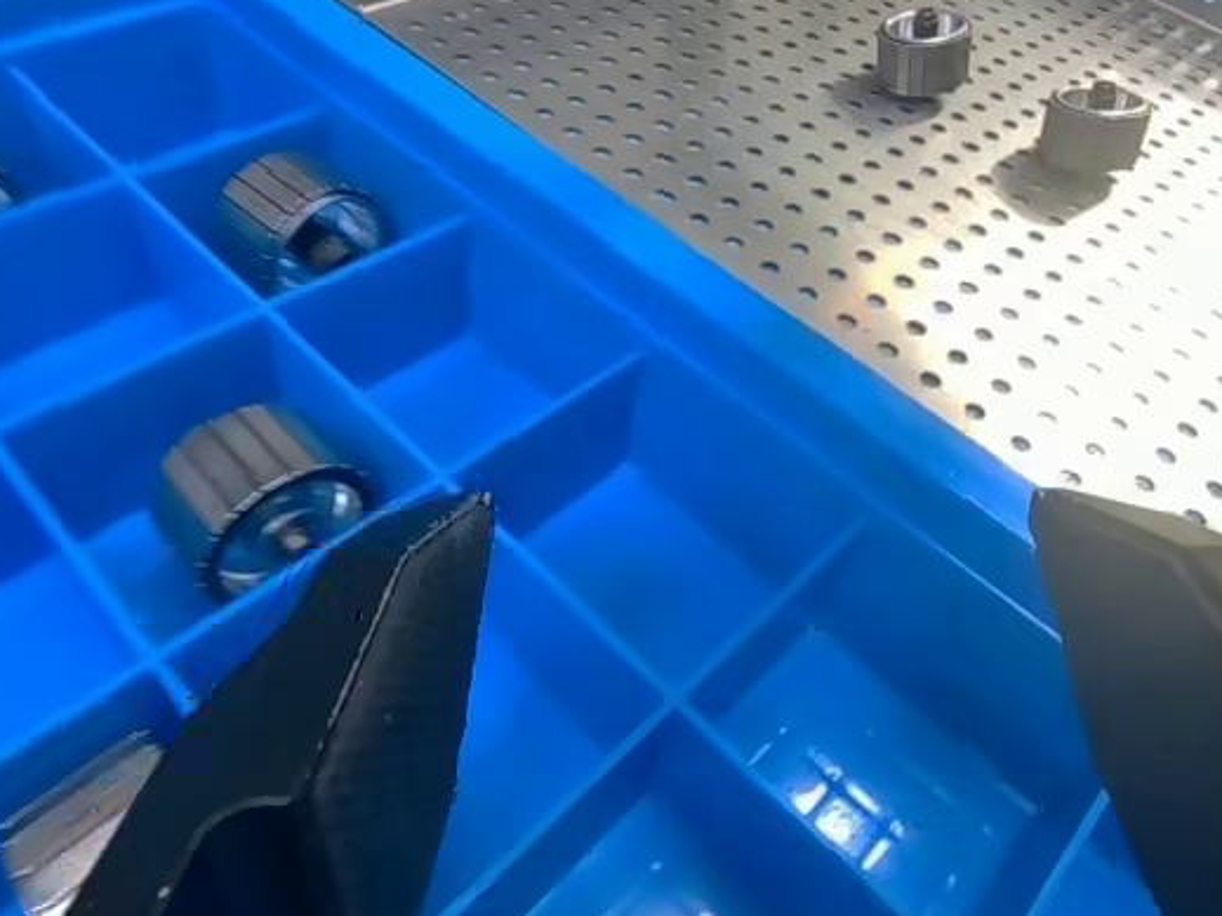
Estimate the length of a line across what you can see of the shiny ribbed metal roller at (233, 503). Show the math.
Physical size ≈ 2.9 cm
Endpoints: (175, 542), (324, 443)
Apparent size = √((324 - 175)² + (542 - 443)²) = 179 px
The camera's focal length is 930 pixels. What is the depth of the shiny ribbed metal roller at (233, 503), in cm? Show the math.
Depth = focal length × physical size / apparent size = 930 × 2.9 / 179 = 15.1 cm
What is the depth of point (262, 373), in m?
0.182
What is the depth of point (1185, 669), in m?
0.075
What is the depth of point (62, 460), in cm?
16.2
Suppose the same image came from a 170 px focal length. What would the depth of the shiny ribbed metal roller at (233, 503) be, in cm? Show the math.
Depth = focal length × physical size / apparent size = 170 × 2.9 / 179 = 2.8 cm
